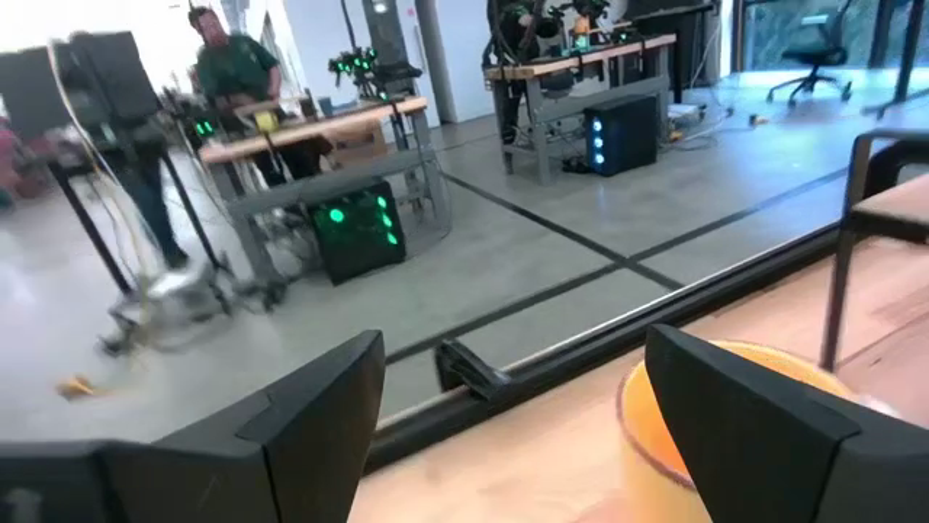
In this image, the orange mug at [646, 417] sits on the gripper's right.
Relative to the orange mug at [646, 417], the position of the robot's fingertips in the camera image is higher.
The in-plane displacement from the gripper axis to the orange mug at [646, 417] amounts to 67 mm to the right and 77 mm down.
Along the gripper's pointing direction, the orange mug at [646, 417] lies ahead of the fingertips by 74 mm.
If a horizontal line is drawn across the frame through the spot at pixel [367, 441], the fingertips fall above it.
